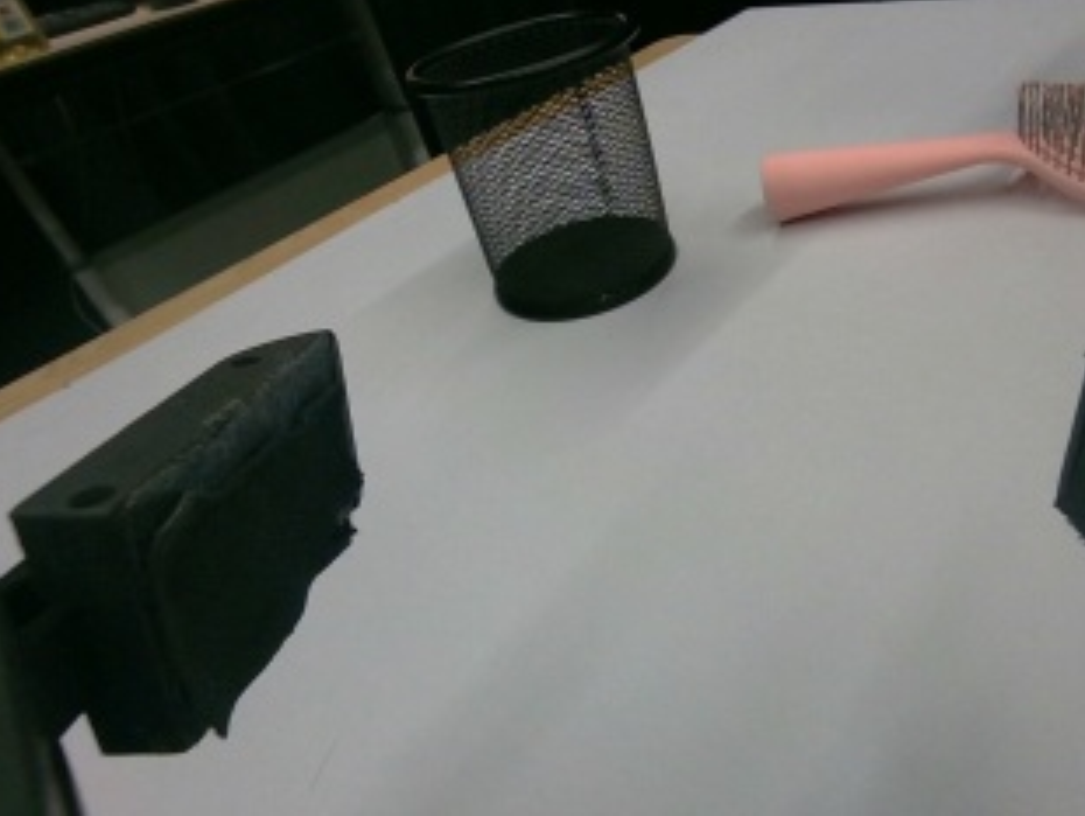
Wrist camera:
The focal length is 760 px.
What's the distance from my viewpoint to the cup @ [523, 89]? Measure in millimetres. 258 mm
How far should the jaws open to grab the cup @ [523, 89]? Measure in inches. 3.0 in
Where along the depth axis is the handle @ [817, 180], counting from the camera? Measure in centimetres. 32.7 cm
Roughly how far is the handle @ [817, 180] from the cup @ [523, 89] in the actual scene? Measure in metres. 0.134 m
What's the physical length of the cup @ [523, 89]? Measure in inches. 4.9 in
